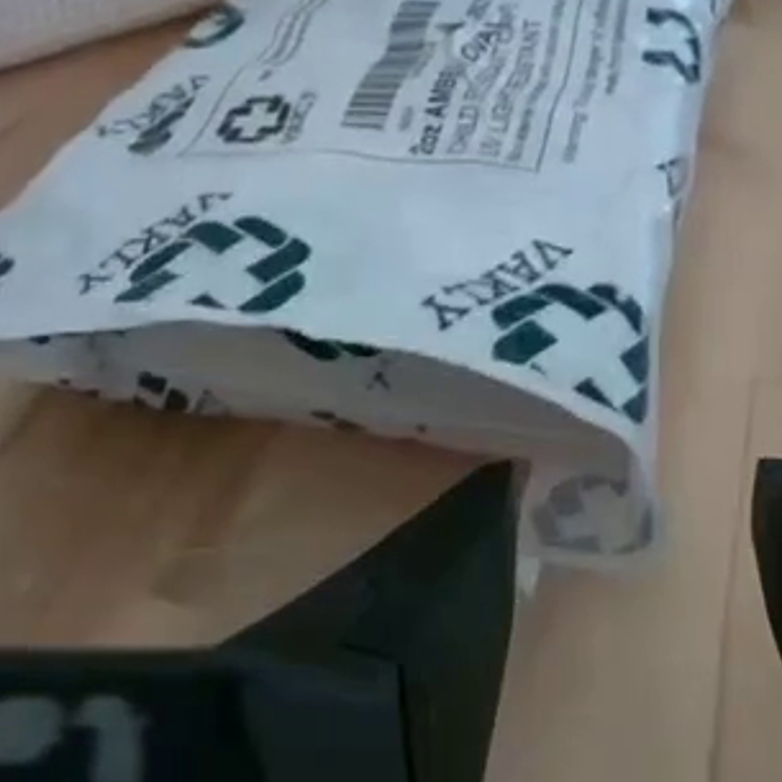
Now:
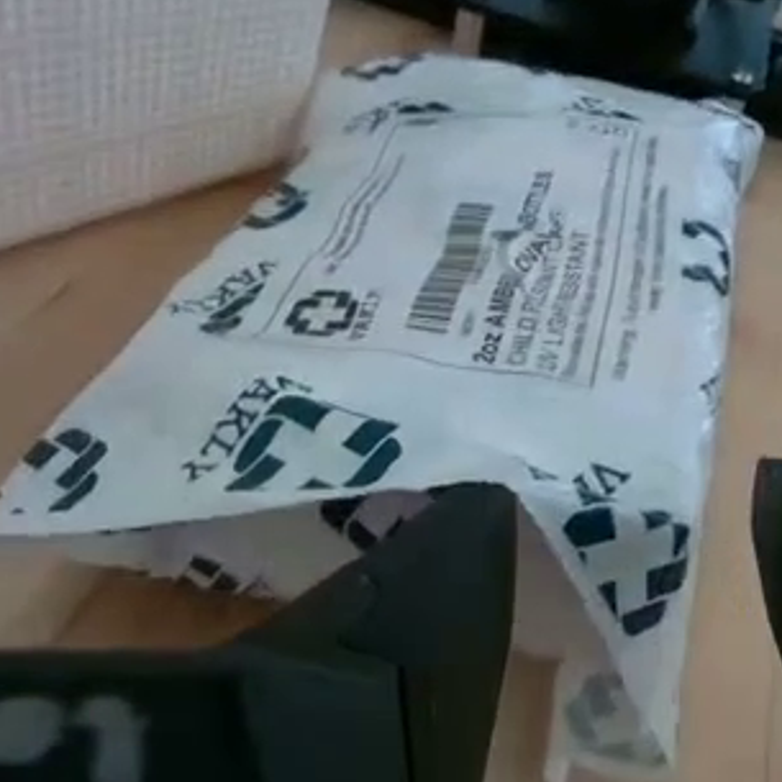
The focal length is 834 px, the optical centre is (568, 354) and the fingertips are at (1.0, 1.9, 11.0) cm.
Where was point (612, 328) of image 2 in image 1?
[563, 112]
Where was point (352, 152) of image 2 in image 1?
out of view
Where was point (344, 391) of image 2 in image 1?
[269, 187]
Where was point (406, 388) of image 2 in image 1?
[337, 186]
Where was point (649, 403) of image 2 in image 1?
[599, 183]
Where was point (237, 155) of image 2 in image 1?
out of view
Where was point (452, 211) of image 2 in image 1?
[396, 9]
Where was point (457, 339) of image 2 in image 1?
[394, 133]
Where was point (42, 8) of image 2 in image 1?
out of view
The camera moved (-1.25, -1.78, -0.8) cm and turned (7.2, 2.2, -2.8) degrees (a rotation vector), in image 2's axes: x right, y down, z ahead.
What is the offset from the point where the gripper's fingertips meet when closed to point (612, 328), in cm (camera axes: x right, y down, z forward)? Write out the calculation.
In image 1: (563, 112)
Lens distortion: small
Corrected for the turn = (563, 112) rotated by (-7.2, -2.2, 2.8) degrees = (541, 221)
Disparity in y = 221 - 328 = -107 px
Pixels from centre = 221 - 354 = -133 px
Depth = (focal length × move down - pixels from centre × move ahead) / disparity = (834 × (-1.78) - (-133) × (-0.8)) / (-107) = (-1484.52 - 106.4) / (-107) = -1590.92 / (-107) = 14.9 cm
Right of the camera = (x - centre x) × depth / focal length = (612 - 568) × 14.9 / 834 = 0.8 cm
Down from the camera = (y - centre y) × depth / focal length = (328 - 354) × 14.9 / 834 = -0.5 cm
From the fingertips = (right, down, depth) - fingertips = (0.8, -0.5, 14.9) - (1.0, 1.9, 11.0) = (-0.2, -2.4, 3.9) cm
Between the fingers? no
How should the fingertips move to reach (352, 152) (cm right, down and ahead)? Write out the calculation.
In image 1: out of view, so can't triangulate
Estimated depth ≈ 19.9 cm
Right of the camera = (x - centre x) × depth / focal length = (352 - 568) × 19.9 / 834 = -5.2 cm
Down from the camera = (y - centre y) × depth / focal length = (152 - 354) × 19.9 / 834 = -4.8 cm
From the fingertips = (right, down, depth) - fingertips = (-5.2, -4.8, 19.9) - (1.0, 1.9, 11.0) = (-6.2, -6.7, 8.9) cm
Between the fingers? no
